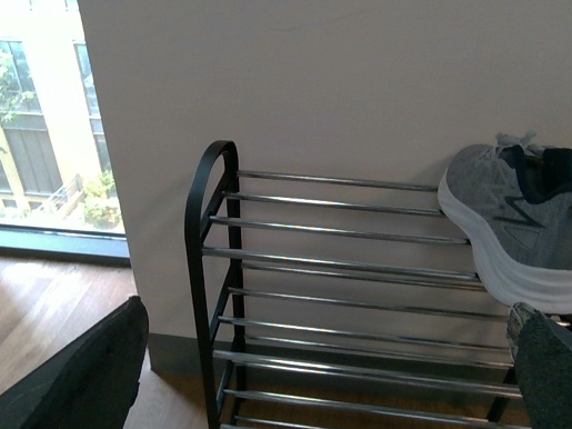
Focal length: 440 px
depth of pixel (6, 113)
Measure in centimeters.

Its depth is about 116.8 centimeters.

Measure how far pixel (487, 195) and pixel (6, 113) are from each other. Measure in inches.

48.5 inches or so.

